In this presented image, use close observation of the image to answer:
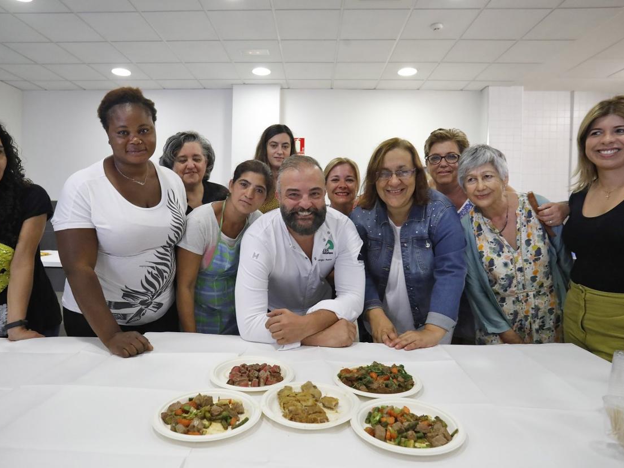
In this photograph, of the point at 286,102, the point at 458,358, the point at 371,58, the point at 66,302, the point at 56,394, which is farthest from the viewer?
the point at 286,102

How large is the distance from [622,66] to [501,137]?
1573 mm

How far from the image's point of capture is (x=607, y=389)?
1183 millimetres

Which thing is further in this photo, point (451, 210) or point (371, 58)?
point (371, 58)

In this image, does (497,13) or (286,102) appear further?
(286,102)

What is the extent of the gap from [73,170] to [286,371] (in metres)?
6.32

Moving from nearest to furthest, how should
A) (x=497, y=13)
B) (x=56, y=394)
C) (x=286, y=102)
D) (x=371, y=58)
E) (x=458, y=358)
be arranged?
(x=56, y=394), (x=458, y=358), (x=497, y=13), (x=371, y=58), (x=286, y=102)

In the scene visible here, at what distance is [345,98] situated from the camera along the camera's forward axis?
605 centimetres

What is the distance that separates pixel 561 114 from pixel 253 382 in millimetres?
7066

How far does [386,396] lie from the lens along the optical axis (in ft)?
3.89

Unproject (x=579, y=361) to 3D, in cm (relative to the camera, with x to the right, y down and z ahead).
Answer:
(98, 47, 150)

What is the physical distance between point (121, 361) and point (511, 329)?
170 centimetres

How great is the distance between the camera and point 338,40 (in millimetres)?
4255

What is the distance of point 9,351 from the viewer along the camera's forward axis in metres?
1.48

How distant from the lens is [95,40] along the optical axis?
423 centimetres

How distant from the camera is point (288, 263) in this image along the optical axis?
6.06 ft

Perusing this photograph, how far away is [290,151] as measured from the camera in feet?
9.89

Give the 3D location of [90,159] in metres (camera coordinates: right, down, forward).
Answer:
(-3.54, -1.18, 6.24)

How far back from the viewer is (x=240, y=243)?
1857 millimetres

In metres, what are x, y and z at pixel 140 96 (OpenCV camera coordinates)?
(-0.72, -0.58, 1.65)

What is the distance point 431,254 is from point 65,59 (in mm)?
5149

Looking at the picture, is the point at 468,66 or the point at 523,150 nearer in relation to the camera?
the point at 468,66

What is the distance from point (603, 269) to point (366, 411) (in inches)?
48.8
